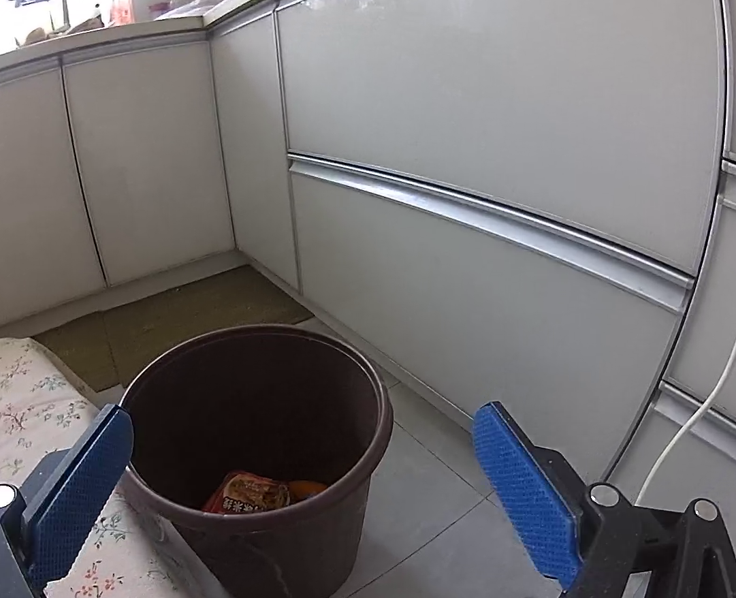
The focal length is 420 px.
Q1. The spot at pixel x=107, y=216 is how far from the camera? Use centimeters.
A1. The range from the camera to the spot at pixel x=107, y=216 is 93.2cm.

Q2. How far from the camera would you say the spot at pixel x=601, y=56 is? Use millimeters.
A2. The spot at pixel x=601, y=56 is at a depth of 291mm.

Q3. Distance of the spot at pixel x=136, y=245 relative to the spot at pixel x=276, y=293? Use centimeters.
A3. The 3D distance between the spot at pixel x=276, y=293 and the spot at pixel x=136, y=245 comes to 41.8cm.

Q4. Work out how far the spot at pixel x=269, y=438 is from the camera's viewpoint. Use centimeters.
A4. The z-distance from the camera to the spot at pixel x=269, y=438 is 51.7cm.

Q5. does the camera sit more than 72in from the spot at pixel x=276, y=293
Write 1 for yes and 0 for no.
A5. 0

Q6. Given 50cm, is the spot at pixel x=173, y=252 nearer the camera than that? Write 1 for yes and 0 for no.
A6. 0

